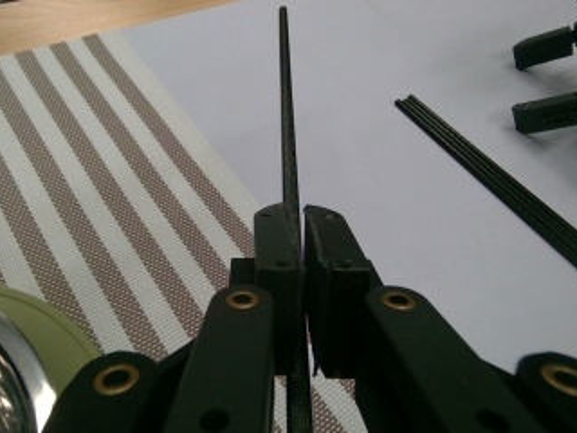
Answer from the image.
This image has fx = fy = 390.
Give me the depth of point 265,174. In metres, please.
0.238 metres.
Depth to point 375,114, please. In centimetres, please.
28.8 centimetres.
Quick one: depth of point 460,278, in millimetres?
229 millimetres.
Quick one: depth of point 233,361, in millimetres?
57 millimetres.
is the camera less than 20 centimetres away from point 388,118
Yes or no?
No.
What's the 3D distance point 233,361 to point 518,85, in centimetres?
38.2 centimetres.
